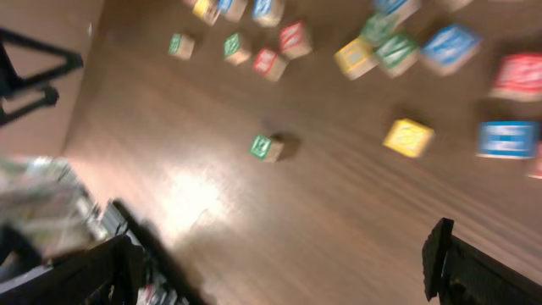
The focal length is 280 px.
Q1. Were the green-edged block located at 400,46 exchanged with an item placed at the very middle of the picture, in which direction, right or left, would the green-edged block located at 400,46 be carried?
A1. left

Q2. To make the centring error on the blue-printed cube located at 509,138 worse, should the camera be rotated right or left?
A2. left

Q3. If you cut the photo in half but wanted to keep the green-edged block located at 400,46, which half would you keep, right or left?
A3. right

Q4. If the robot grabbed at the view's centre and missed the blue-printed cube located at 509,138, on which side of the blue-printed cube located at 509,138 did that attempt land, right or left?
A4. left

Q5. Suppose the gripper picks items starting from the bottom of the frame and working up. Which of the blue-printed cube located at 509,138 or the red-lettered cube located at 296,41 does it pick first?
A5. the blue-printed cube

Q6. If the camera's view of one object were obstructed by the other after lining them up, which would be getting obstructed, the blue-printed cube located at 509,138 or the red-lettered cube located at 296,41?
A6. the red-lettered cube

